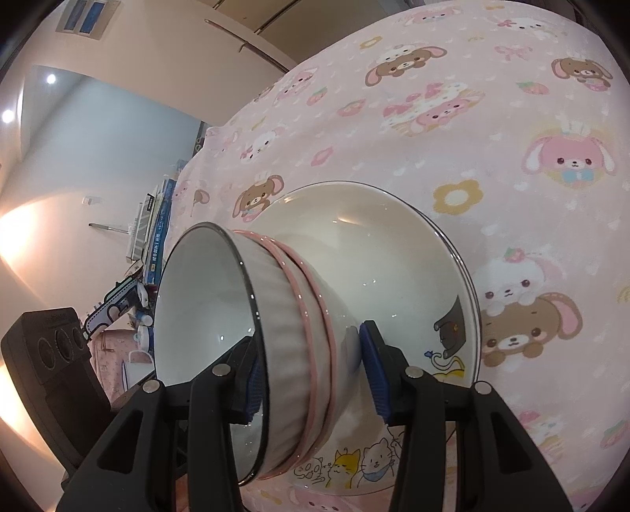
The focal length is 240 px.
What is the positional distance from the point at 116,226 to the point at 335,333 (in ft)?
9.000

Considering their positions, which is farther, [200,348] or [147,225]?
[147,225]

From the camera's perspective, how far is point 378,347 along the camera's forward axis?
90mm

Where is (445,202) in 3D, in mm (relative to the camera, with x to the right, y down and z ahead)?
(89, -41, 143)

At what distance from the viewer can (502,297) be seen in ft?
0.360

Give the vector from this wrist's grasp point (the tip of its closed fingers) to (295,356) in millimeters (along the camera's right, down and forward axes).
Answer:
(-7, -7, -57)

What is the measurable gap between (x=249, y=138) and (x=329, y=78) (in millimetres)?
160

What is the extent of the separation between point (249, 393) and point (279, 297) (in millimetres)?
34

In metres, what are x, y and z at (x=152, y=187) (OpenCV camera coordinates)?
(-1.918, -0.893, 2.303)

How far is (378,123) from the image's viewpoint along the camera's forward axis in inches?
7.44

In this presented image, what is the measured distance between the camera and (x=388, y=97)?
186mm

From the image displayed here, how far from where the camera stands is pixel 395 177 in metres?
0.171

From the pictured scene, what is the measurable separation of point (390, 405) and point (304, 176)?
0.222 metres

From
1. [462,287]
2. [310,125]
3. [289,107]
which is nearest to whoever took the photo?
[462,287]

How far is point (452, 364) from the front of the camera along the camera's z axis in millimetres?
91

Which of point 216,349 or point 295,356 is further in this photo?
point 216,349

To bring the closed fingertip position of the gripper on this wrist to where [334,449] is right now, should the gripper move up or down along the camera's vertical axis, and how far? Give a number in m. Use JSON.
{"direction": "down", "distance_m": 0.086}

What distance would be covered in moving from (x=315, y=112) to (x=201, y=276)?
9.15 inches

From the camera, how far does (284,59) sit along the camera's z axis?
103.2 centimetres

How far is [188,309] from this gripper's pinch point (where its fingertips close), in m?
0.082

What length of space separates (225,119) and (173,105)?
0.460m

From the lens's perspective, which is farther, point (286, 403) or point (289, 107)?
point (289, 107)

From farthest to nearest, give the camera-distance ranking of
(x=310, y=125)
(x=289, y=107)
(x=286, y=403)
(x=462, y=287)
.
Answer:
(x=289, y=107) → (x=310, y=125) → (x=462, y=287) → (x=286, y=403)

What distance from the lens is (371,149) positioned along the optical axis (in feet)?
0.620

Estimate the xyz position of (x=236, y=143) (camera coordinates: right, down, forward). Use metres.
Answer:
(-0.134, -0.208, 0.371)

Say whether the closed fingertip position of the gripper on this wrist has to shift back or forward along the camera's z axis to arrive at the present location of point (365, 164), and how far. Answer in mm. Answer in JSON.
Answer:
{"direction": "forward", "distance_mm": 62}

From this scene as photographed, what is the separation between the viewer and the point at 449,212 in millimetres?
141
